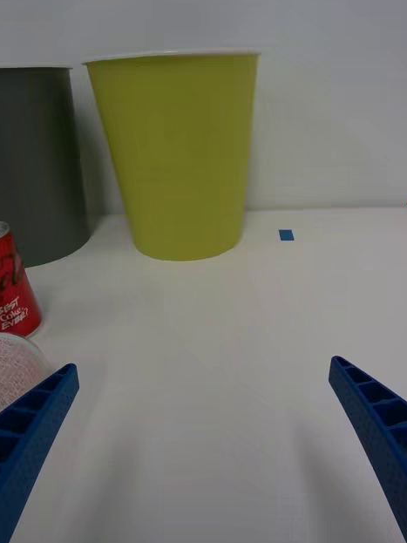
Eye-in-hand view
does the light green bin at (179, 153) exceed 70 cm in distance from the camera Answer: no
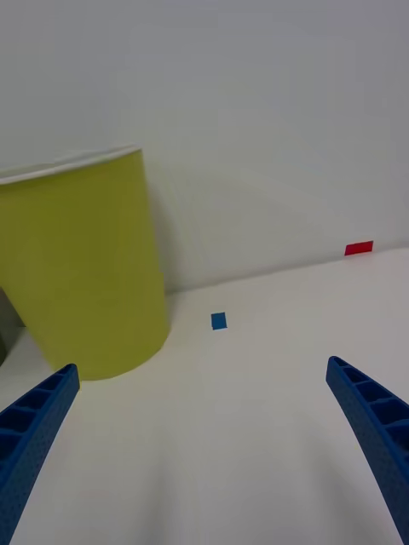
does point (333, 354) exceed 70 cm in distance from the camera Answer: no
